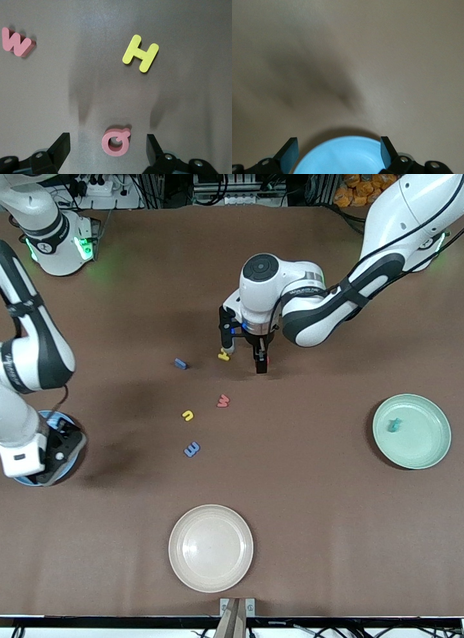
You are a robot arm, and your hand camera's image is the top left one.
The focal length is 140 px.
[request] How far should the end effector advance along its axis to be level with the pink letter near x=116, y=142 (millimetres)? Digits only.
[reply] 7
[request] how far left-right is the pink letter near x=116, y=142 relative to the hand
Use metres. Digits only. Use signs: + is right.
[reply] 0.010
